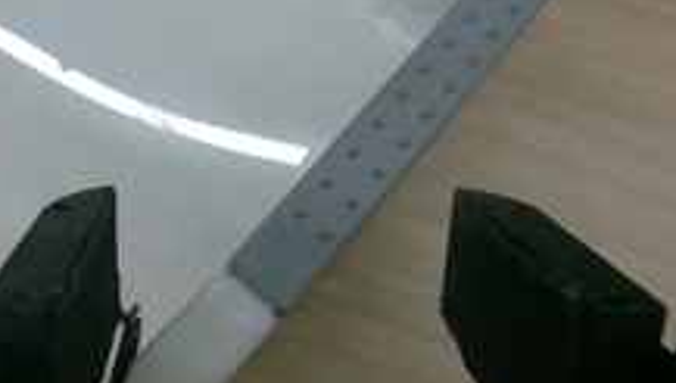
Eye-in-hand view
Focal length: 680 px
Question: Depth check: which is nearer the camera, the point at (605, 185) or the grey perforated handle strip near (412, 138)?
Answer: The grey perforated handle strip near (412, 138).

Question: is the point at (462, 312) further away than 150 mm from cam
Answer: No.

Question: the depth at the point at (353, 191)?
Answer: Roughly 103 mm.

Question: How do the point at (499, 98) and the point at (17, 350) compare, which is closer to the camera?
Answer: The point at (17, 350).

Question: Tell me the distance from the viewpoint to the point at (637, 228).
Answer: Roughly 194 mm.

